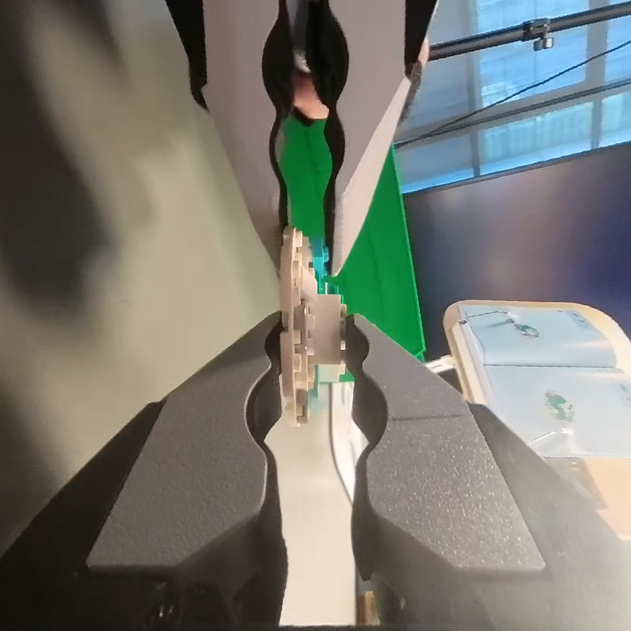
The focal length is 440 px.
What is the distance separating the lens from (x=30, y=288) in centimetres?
11.2

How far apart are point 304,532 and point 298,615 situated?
2.06 inches

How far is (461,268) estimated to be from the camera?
1494mm

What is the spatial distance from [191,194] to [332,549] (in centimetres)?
29.4

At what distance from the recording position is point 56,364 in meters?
0.11

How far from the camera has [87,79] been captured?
15.9 cm

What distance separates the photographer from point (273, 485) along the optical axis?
2.92 inches

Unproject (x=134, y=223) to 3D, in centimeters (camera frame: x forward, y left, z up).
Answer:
(16.7, 6.7, 3.3)

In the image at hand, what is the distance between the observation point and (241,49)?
14.9 centimetres

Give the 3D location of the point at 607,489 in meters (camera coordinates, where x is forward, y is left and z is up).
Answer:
(0.409, -0.282, -0.170)

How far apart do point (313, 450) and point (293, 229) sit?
268mm

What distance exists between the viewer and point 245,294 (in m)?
0.27

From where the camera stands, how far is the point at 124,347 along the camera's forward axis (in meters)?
0.14

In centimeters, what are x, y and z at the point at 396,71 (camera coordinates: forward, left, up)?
(14.6, -2.5, 7.5)

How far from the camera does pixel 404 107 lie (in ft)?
0.51
